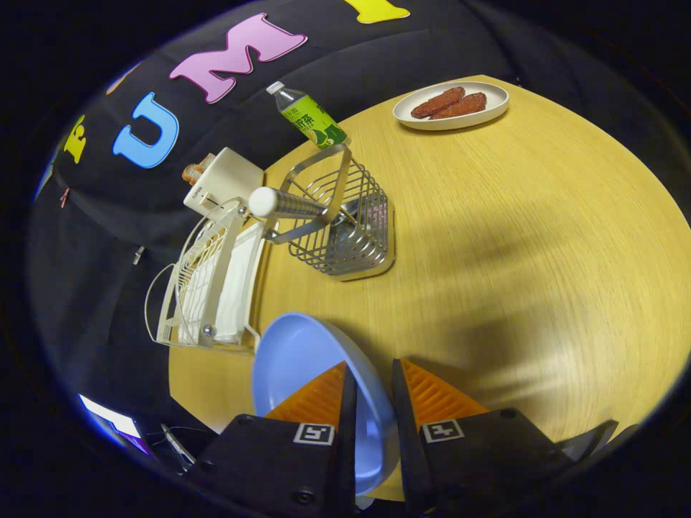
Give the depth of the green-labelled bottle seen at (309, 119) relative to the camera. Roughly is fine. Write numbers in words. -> thirty-two centimetres
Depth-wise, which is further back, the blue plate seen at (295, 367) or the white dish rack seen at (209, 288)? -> the white dish rack
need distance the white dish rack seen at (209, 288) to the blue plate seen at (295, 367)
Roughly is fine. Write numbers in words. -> fourteen centimetres
